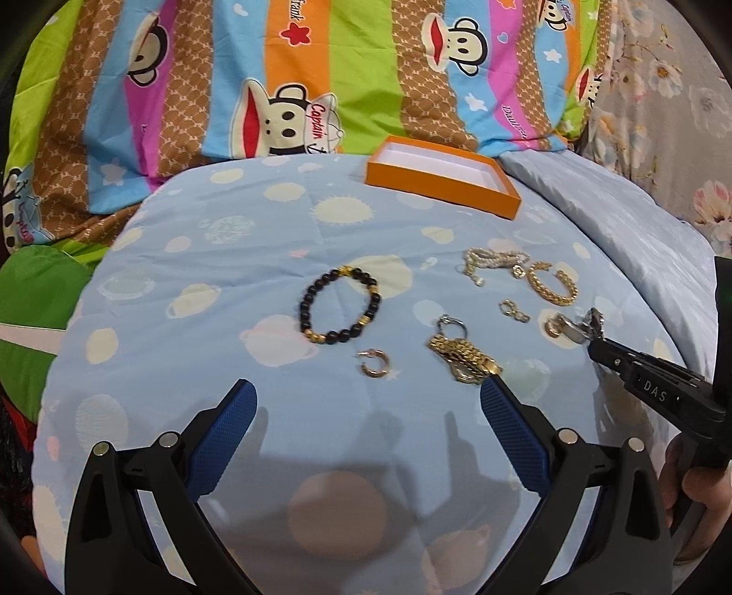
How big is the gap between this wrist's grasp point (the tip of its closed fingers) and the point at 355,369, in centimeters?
3.4

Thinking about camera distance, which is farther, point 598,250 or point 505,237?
point 598,250

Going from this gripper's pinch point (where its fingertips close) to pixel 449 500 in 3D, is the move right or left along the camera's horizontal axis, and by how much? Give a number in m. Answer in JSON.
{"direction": "right", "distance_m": 0.043}

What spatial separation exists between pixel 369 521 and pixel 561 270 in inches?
11.53

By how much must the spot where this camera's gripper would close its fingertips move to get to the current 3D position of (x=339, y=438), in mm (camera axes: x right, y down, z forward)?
(-13, 38, 2)

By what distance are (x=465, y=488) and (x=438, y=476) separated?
0.017 m

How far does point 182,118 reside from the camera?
38.4 centimetres

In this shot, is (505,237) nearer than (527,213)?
Yes

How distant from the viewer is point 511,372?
6.62 inches

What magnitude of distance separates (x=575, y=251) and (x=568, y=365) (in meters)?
0.215

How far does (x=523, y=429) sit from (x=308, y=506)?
10.3 centimetres

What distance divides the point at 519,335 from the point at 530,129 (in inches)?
27.41

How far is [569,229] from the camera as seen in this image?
0.350m

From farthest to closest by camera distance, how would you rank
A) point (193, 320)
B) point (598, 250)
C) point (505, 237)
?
point (598, 250)
point (505, 237)
point (193, 320)

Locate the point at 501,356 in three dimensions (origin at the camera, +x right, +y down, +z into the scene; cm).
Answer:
(9.5, 4.1, 17.7)

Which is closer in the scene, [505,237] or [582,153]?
[505,237]

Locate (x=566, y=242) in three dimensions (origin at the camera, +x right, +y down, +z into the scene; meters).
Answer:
(0.281, -0.076, 0.314)

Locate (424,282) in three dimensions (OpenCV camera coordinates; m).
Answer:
(0.047, -0.012, 0.222)

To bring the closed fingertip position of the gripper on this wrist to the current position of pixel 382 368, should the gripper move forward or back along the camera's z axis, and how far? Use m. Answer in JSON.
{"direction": "forward", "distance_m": 0.035}

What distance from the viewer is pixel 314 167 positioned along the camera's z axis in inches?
14.74

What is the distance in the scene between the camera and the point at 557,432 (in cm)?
6.4

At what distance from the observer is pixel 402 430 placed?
139 mm

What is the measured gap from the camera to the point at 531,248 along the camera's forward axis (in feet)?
0.933

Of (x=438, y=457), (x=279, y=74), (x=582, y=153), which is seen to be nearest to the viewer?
(x=438, y=457)

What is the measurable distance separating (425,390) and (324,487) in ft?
0.264

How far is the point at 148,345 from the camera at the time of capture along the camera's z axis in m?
0.151

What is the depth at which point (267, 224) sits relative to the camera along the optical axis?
25.9 cm
